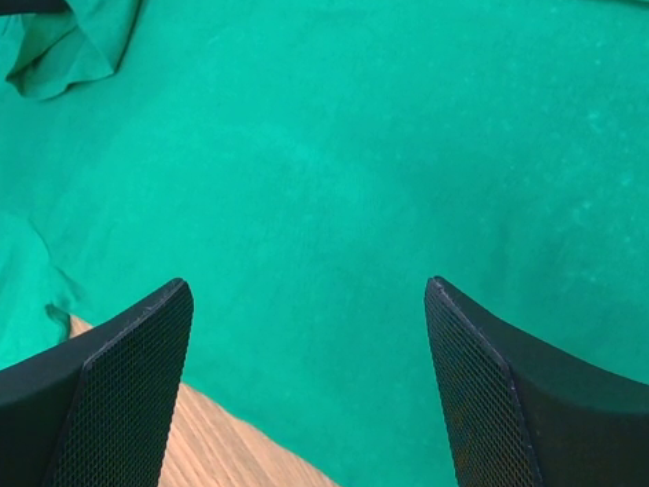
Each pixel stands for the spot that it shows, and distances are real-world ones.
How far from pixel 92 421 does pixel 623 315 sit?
0.207 metres

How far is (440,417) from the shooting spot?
255 millimetres

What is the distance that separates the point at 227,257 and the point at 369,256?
93 mm

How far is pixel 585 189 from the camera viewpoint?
0.755 feet

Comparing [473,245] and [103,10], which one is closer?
[473,245]

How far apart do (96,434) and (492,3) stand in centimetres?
25.1

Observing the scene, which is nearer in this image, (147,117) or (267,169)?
(267,169)

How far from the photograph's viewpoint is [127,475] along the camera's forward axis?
10.3 cm

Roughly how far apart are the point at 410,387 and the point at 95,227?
0.252 m

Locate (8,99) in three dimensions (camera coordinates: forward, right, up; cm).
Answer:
(45.2, -26.9, 12.2)

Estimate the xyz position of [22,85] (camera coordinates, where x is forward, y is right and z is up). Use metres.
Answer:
(0.437, -0.249, 0.130)

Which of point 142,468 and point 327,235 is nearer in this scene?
point 142,468

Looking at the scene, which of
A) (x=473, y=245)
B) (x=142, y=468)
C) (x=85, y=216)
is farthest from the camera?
(x=85, y=216)

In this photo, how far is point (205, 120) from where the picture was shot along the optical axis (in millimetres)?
340

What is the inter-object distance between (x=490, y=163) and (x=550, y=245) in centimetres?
4.7

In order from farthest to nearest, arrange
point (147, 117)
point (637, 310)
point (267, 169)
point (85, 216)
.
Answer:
point (85, 216) → point (147, 117) → point (267, 169) → point (637, 310)

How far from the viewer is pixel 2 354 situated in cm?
43.1

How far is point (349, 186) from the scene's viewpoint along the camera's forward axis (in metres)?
0.287

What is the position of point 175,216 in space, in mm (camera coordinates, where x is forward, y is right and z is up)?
(349, -96, 18)

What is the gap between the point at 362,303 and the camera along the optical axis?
28.0 centimetres

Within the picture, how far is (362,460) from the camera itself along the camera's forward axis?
0.896 feet

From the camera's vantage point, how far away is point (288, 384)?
0.978 ft

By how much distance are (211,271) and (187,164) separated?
72mm
